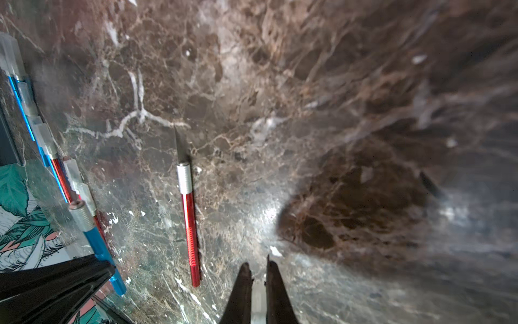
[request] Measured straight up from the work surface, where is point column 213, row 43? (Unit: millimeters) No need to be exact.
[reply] approximately 0 millimetres
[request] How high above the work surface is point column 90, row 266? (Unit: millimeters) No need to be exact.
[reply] approximately 53 millimetres
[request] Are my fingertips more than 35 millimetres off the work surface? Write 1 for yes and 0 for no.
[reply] 0
